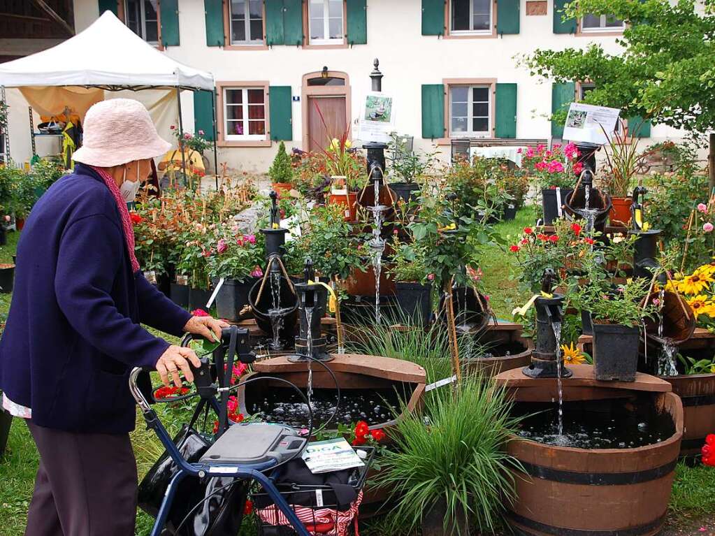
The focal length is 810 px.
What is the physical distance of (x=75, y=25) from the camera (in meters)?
20.2

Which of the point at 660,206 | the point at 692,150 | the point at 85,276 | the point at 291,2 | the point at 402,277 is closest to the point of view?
the point at 85,276

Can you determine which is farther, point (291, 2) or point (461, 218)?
point (291, 2)

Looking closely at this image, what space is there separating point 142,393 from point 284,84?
59.8ft

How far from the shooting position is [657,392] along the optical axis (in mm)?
3537

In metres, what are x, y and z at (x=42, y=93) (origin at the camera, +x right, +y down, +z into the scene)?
(-5.21, -2.88, 13.44)

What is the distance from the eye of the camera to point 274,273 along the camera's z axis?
15.5 feet

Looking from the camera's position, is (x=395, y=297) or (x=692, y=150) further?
(x=692, y=150)

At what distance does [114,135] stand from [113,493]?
1.05 m

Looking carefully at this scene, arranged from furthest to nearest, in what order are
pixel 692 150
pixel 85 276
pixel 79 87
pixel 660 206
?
pixel 79 87, pixel 692 150, pixel 660 206, pixel 85 276

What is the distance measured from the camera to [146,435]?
425cm

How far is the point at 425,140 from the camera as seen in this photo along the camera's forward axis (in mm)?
20031

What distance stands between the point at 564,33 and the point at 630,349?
17.1 meters

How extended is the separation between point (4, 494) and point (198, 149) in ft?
50.0

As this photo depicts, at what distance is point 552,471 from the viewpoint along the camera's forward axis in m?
3.02

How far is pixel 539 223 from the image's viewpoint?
24.1 feet

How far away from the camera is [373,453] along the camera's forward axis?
9.71 ft

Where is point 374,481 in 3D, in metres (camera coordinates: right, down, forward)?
(0.07, 0.84, 3.21)

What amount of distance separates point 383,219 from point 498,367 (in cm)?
202

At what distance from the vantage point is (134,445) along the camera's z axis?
4.07 meters

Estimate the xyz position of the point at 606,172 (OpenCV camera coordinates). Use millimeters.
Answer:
(2570, -982, 8375)

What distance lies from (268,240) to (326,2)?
16.2 metres

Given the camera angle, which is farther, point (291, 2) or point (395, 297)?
point (291, 2)
